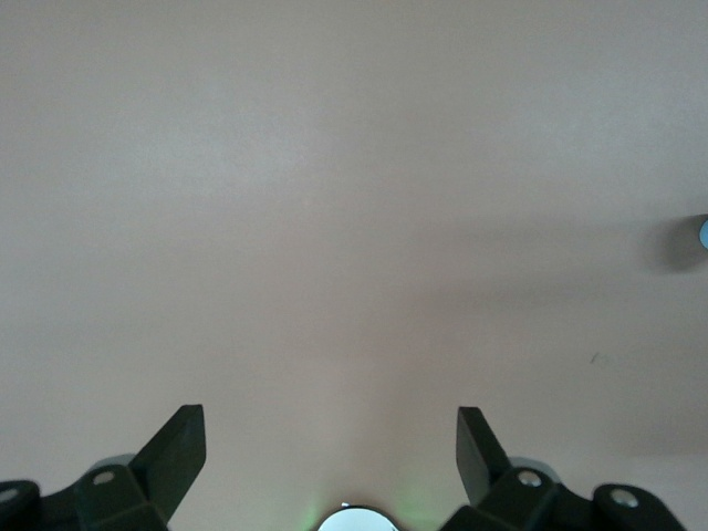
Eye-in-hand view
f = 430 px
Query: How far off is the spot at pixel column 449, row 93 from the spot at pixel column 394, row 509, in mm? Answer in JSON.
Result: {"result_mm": 654}
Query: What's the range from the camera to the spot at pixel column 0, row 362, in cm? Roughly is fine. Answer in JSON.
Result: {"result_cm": 68}
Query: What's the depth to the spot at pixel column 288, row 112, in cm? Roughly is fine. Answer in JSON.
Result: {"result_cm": 59}
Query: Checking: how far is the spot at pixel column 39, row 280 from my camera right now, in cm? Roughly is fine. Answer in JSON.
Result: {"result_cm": 65}
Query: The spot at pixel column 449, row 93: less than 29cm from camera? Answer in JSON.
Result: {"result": false}
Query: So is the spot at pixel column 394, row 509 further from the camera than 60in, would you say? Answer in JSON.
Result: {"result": false}
